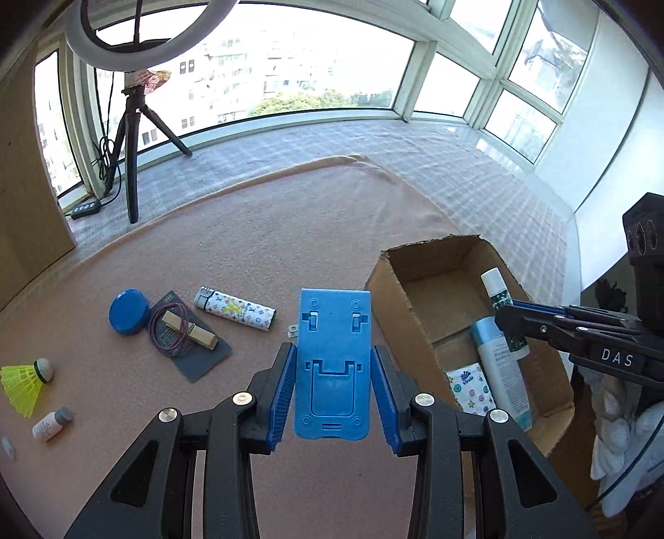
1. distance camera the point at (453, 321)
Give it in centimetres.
27.3 cm
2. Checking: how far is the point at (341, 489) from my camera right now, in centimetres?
16.1 cm
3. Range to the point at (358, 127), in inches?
23.5 in
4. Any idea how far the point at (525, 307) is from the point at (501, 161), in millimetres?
1024 mm
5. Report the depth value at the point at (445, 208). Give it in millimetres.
432 mm
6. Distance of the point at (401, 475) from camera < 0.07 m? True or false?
False
